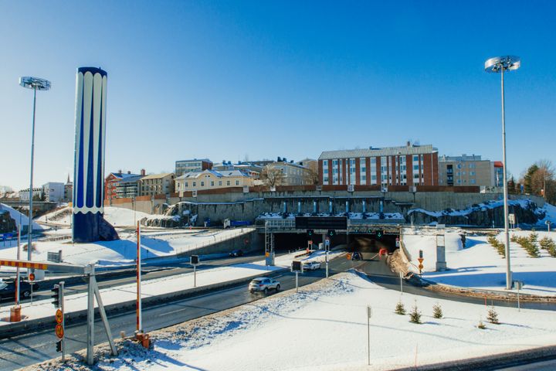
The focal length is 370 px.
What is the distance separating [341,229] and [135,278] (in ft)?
97.2

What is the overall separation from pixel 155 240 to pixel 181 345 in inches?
1575

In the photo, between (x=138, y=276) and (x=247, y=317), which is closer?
(x=138, y=276)

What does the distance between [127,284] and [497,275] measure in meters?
30.4

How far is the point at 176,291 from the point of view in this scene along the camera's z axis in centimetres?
2541

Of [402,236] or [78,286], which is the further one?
[402,236]

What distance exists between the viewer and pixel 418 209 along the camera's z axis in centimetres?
7994

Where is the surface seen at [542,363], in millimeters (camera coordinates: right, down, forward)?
(9672, 6509, 13352)

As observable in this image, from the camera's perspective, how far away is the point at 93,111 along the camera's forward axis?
46125 mm

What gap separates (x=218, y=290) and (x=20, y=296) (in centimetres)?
1336

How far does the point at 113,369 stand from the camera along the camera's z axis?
12.5 m

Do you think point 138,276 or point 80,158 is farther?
point 80,158

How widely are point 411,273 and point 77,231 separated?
1566 inches

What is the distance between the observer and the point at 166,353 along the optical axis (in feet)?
47.2

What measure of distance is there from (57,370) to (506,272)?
30401 millimetres

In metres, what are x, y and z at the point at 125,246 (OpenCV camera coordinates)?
(-19.62, 7.80, 46.97)

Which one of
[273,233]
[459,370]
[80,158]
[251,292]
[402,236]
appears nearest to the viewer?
[459,370]

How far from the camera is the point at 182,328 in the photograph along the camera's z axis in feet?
55.4

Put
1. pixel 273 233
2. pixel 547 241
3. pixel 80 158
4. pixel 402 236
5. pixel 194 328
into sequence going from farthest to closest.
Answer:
pixel 273 233 > pixel 402 236 > pixel 80 158 > pixel 547 241 > pixel 194 328

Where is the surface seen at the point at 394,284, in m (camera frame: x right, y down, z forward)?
(10.20, 8.65, 31.83)

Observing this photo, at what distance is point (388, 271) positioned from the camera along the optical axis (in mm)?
39844

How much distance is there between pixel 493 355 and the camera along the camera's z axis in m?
13.5

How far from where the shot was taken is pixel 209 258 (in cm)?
5231
